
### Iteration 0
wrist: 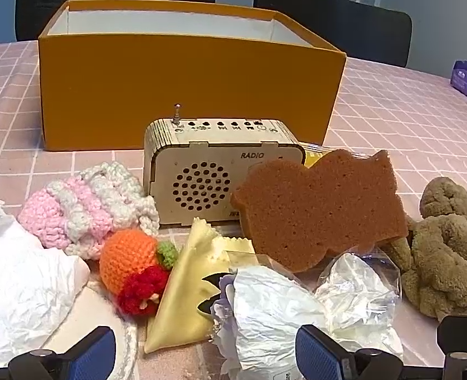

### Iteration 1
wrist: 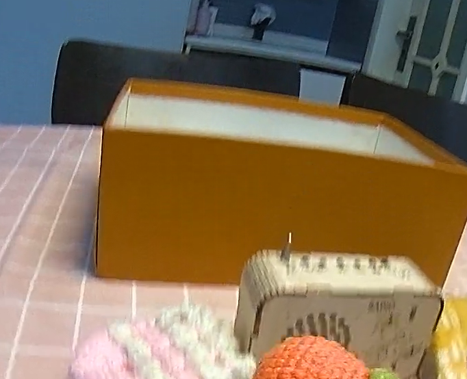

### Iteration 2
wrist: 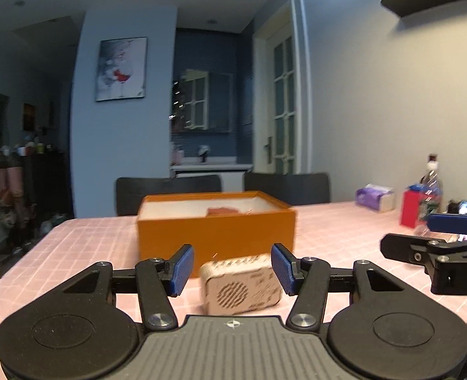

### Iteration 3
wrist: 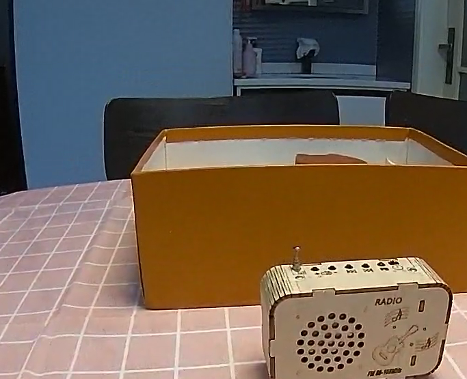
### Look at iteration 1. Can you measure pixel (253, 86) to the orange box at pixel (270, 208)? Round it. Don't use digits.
twenty-one inches

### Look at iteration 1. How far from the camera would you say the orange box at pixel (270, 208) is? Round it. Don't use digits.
fourteen inches

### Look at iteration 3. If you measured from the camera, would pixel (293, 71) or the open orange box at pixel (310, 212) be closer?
the open orange box at pixel (310, 212)

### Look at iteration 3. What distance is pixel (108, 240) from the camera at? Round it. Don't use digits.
twenty-two inches

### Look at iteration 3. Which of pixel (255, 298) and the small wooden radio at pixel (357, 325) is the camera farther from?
pixel (255, 298)

